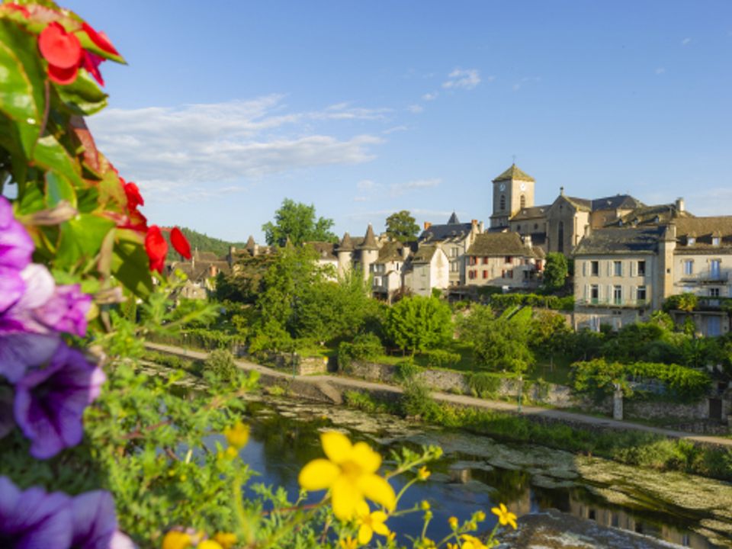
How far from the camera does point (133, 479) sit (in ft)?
4.87

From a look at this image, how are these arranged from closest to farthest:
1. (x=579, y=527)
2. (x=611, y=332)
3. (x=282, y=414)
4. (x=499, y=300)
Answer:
1. (x=579, y=527)
2. (x=282, y=414)
3. (x=611, y=332)
4. (x=499, y=300)

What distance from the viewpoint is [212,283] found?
6325 centimetres

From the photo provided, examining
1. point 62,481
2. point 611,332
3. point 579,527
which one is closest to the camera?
point 62,481

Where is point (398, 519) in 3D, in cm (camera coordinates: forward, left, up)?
(1866, -100, -756)

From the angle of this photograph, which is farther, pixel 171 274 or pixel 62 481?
pixel 171 274

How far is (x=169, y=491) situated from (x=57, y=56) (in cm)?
105

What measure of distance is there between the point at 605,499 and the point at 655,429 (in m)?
8.22

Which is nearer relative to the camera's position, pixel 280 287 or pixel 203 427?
pixel 203 427

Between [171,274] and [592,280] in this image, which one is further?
[592,280]

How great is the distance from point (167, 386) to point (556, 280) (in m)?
54.6

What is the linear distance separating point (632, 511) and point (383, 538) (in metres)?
12.9

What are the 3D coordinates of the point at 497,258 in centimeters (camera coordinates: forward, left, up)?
(6016, -1308, 163)

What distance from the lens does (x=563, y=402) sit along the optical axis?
32.0m

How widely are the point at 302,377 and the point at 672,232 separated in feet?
92.8

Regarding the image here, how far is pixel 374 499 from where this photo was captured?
111cm

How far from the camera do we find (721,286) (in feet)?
139

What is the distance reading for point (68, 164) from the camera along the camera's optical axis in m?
1.42

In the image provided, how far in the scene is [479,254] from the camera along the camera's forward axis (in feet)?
201

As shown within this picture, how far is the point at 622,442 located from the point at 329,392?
1731 cm

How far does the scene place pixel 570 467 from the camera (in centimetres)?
2503

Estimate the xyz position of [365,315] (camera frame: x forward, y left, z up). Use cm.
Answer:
(4894, 3, -330)

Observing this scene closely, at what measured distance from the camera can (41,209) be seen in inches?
52.9
